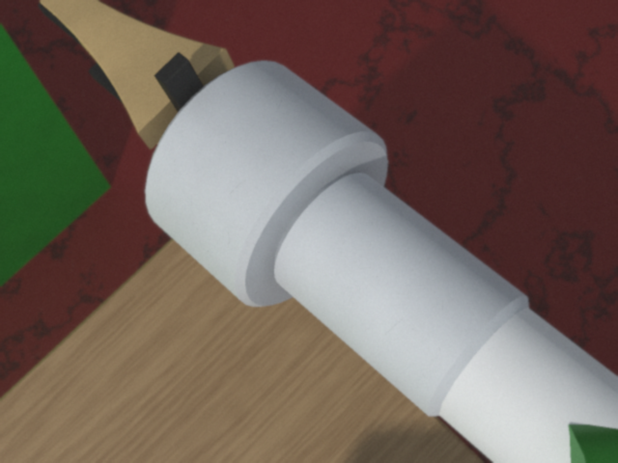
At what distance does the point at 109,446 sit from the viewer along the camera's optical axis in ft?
1.635

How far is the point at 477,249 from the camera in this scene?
1.299m

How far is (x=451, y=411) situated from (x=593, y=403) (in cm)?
4.3

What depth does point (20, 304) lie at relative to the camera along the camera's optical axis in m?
1.267

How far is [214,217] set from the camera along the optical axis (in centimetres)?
29.3

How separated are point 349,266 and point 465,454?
0.258m

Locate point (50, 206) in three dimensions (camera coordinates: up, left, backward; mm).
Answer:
(34, 353, -1202)

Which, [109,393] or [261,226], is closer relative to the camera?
[261,226]

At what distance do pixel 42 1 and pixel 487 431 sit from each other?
233 millimetres

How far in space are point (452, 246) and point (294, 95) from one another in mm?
76

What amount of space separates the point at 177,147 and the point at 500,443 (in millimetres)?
142

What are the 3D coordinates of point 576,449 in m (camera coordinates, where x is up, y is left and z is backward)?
(-0.061, -0.074, -0.245)

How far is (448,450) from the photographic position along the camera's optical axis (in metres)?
0.501

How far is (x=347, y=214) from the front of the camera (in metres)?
0.289

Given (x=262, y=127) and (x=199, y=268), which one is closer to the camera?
(x=262, y=127)

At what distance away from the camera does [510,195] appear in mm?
1321

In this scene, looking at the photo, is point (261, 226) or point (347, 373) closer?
point (261, 226)

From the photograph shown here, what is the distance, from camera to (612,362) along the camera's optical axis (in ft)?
4.137

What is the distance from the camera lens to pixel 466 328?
26.6 centimetres

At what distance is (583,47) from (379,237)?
1209mm

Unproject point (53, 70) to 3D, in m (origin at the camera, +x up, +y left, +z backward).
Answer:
(0.248, 0.394, -1.358)
